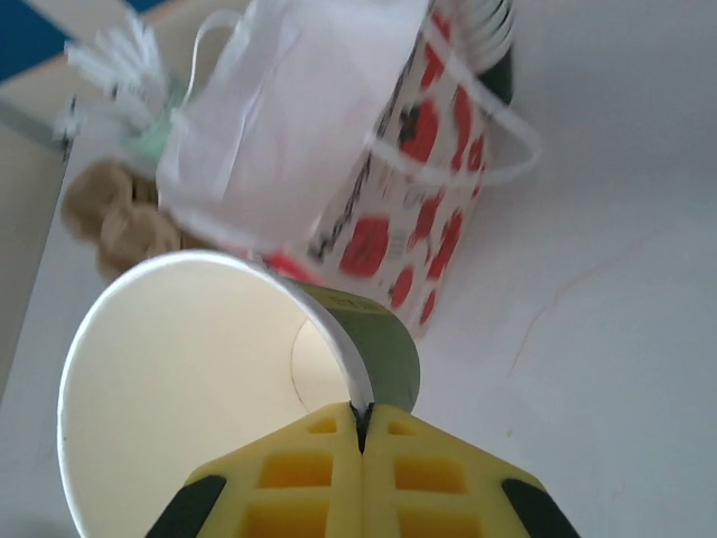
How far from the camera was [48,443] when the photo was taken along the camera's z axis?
2.064 feet

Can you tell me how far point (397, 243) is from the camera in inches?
12.82

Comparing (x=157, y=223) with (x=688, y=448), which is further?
(x=157, y=223)

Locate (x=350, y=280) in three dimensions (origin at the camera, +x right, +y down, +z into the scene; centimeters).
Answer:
(-0.4, 0.7, 28.2)

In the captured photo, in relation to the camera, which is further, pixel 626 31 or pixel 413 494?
pixel 626 31

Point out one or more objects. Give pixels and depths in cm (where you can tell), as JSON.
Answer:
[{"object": "cup", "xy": [202, 381], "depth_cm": 15.1}, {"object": "open bag", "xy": [336, 146]}]

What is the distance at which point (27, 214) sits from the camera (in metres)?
0.856

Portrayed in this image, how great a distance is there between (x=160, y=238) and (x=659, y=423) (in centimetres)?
55.4

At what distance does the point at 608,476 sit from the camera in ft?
1.132

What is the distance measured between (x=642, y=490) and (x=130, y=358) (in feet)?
1.247

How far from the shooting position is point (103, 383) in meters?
0.122

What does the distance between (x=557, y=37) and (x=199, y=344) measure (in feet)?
1.690

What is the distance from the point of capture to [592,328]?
0.381 meters

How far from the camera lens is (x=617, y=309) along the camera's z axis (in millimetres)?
378

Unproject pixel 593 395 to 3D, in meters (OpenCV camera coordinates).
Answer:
(0.199, 0.106, 0.366)

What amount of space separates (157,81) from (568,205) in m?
0.447

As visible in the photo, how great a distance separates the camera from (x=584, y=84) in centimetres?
45.1

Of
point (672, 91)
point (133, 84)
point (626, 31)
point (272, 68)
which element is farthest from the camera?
point (133, 84)
